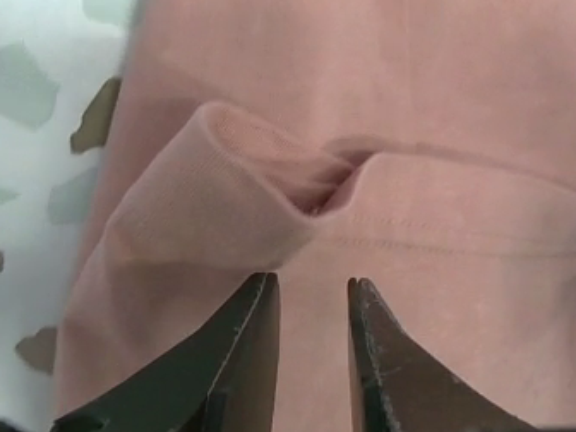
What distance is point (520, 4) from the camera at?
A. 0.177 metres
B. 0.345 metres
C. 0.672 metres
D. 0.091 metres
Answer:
A. 0.177 metres
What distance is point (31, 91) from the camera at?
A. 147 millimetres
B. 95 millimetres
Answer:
A. 147 millimetres
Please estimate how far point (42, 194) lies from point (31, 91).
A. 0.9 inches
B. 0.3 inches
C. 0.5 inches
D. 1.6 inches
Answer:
A. 0.9 inches
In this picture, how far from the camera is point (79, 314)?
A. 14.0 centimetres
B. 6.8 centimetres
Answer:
A. 14.0 centimetres
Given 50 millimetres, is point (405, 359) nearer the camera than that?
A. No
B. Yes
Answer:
A. No
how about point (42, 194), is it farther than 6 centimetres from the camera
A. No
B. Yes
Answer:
B. Yes
